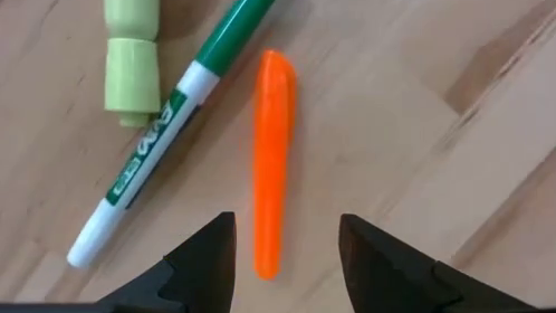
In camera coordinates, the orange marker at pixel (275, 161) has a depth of 13.7cm.
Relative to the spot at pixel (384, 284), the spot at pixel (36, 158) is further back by 5.2cm.
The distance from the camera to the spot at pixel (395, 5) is 13.9cm.
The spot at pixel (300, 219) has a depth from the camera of 15.2cm.
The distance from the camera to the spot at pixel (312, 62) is 13.8cm.
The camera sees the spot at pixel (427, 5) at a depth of 14.0cm.
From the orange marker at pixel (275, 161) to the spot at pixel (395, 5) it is 7.4cm.
